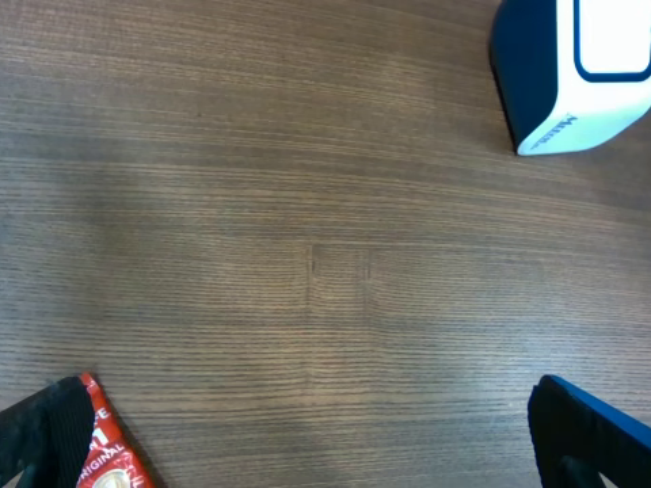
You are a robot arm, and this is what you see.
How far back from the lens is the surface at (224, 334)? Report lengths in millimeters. About 242 millimeters.
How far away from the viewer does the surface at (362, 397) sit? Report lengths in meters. About 0.256 meters.
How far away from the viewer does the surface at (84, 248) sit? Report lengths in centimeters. About 23.1 centimeters.
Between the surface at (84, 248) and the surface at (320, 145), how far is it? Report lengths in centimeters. About 15.3 centimeters.
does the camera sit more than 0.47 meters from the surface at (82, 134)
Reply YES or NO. NO.
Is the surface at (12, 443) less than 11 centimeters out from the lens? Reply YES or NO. YES.
